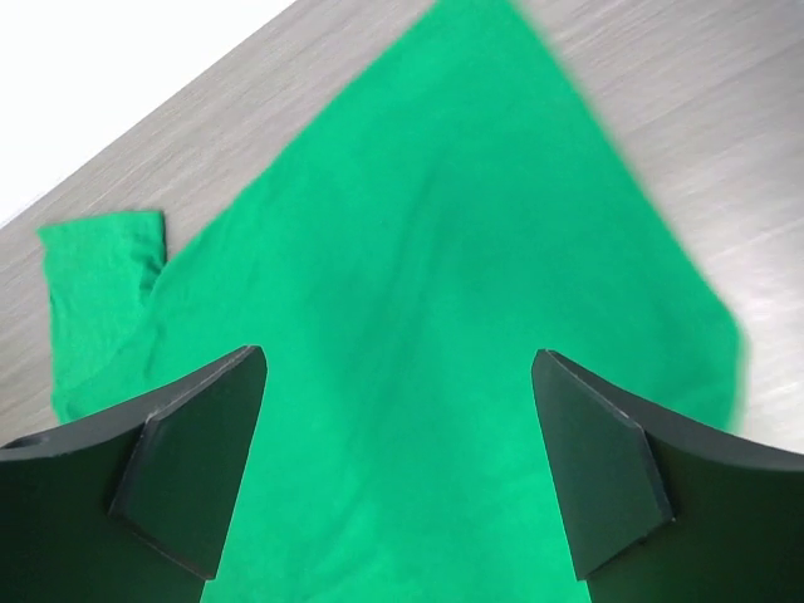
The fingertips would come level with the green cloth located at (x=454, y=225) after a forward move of 19.2 cm.
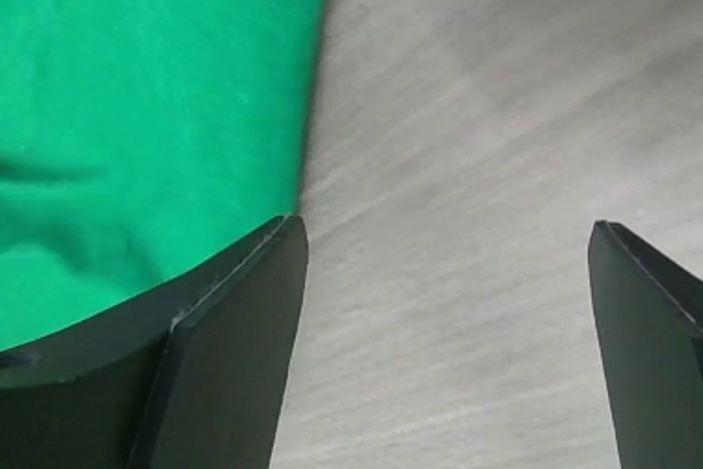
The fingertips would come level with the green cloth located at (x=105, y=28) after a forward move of 11.8 cm.
